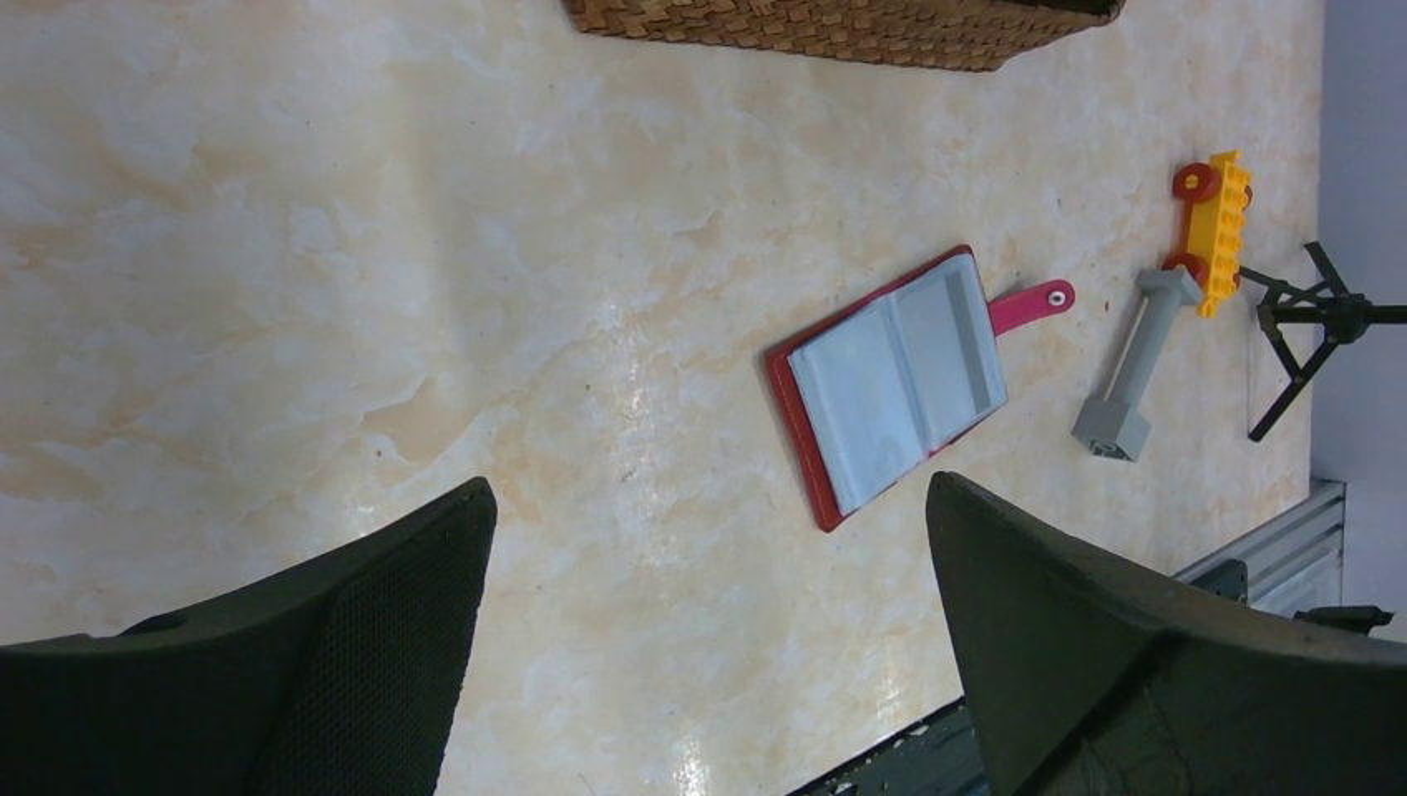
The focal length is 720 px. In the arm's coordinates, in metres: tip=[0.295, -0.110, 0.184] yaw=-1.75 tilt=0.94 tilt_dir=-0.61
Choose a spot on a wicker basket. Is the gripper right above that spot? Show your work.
Wicker basket: pixel (939, 33)
Spot straight below the gripper: (511, 428)
Gap right in the picture ≈ 0.183 m
Gap up in the picture ≈ 0.180 m
Picture right, in the arm's axes = (cos(yaw), sin(yaw)) = (cos(-1.75), sin(-1.75)) = (-0.178, -0.984)
Picture up, in the arm's axes = (-sin(yaw), cos(yaw)) = (0.984, -0.178)
Move = gap right × picture right + gap up × picture up = 0.183 × (-0.178, -0.984) + 0.180 × (0.984, -0.178) = (0.145, -0.212) m
Goal = tip + move = (0.295, -0.110) + (0.145, -0.212) = (0.440, -0.322) m
Distance to move = √(0.145² + (-0.212)²) = 0.257 m
Lined up (within 0.02 m)? 0.257 ≥ 0.02, so no
